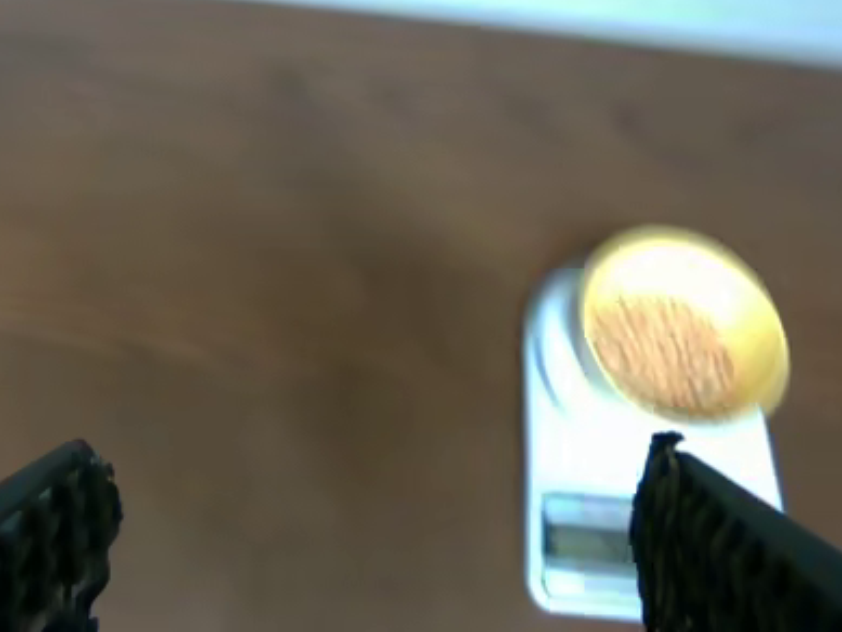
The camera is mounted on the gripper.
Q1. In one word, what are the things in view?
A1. Scale, bowl, table, gripper

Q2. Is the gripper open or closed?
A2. The gripper is open, with its two jaws spread apart.

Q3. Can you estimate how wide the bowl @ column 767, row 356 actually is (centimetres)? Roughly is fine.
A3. approx. 11 cm

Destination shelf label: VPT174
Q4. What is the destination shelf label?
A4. The destination shelf label is VPT174.

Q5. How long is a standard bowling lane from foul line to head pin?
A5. A standard bowling lane is 60 feet, or about 18.3 metres, from the foul line to the head pin.

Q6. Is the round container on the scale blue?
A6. No, the round container on the scale is yellow.

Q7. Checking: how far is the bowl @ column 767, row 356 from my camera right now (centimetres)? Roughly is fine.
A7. approx. 40 cm

